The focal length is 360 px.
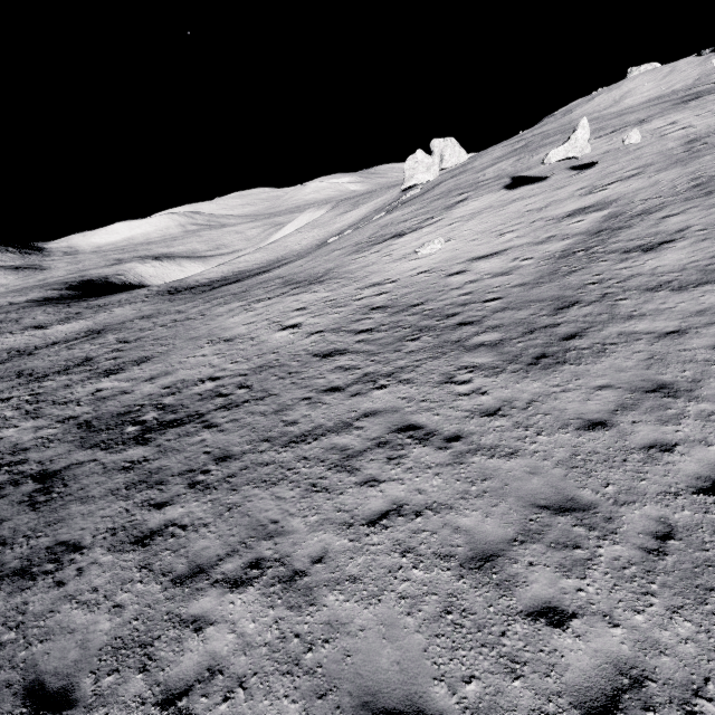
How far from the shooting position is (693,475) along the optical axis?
628 cm

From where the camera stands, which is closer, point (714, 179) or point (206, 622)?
point (206, 622)

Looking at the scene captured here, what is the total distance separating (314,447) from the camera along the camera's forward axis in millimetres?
10109

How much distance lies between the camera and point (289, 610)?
6168mm

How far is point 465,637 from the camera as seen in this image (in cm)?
514

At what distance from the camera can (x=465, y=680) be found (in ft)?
15.5

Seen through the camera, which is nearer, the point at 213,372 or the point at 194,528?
the point at 194,528

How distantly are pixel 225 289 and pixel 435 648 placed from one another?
4429 centimetres

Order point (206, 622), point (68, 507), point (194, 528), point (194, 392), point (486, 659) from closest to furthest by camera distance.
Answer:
point (486, 659) → point (206, 622) → point (194, 528) → point (68, 507) → point (194, 392)

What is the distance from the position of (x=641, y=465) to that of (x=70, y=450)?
18.3 meters

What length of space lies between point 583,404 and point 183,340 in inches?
976

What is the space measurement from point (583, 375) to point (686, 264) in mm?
7197

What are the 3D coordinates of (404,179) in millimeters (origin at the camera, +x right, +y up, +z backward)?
(9031, 33894, -68000)

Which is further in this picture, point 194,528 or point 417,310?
point 417,310

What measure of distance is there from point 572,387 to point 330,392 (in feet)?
24.2

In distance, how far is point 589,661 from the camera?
454 cm

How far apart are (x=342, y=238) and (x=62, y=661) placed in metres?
41.9

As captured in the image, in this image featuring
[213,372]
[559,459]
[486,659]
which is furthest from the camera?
[213,372]

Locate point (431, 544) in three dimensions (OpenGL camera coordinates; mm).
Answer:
(1361, -3429, -6551)

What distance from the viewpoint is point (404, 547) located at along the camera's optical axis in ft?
21.8

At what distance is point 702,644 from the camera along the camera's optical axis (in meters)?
4.39

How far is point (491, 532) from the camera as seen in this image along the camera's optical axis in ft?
21.1

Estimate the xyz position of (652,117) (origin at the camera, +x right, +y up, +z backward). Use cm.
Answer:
(2681, 2174, -3244)
